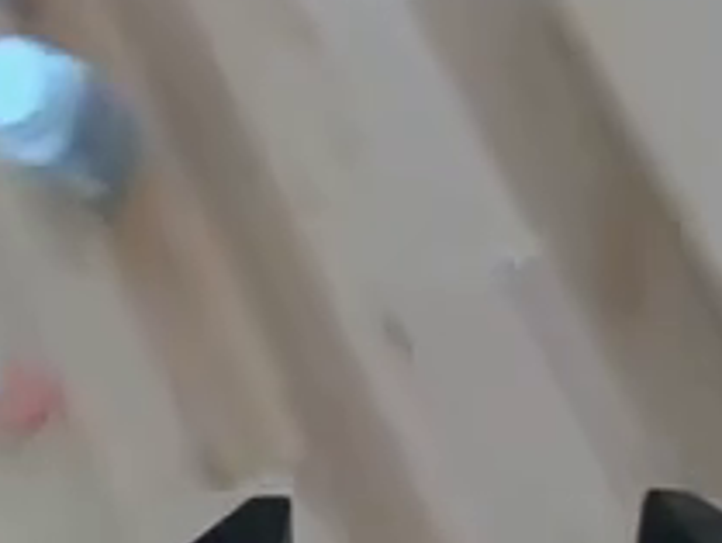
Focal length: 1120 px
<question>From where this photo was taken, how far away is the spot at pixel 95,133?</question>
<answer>49.5 cm</answer>
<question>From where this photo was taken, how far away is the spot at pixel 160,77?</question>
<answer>54.2 cm</answer>
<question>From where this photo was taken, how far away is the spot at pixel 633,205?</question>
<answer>47.8 cm</answer>
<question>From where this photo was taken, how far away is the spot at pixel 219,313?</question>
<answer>50.5 cm</answer>
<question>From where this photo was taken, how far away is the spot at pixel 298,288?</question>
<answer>50.0 cm</answer>
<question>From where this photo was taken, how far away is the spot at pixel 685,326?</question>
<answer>46.0 cm</answer>
